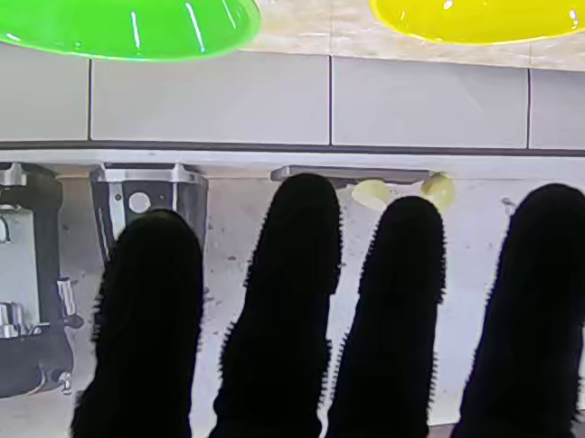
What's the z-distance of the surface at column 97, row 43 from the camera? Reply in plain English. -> From where the picture was taken, the surface at column 97, row 43 is about 334 mm away.
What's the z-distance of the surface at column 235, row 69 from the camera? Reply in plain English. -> From where the picture was taken, the surface at column 235, row 69 is about 503 mm away.
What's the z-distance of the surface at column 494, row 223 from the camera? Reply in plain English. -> From where the picture was taken, the surface at column 494, row 223 is about 561 mm away.
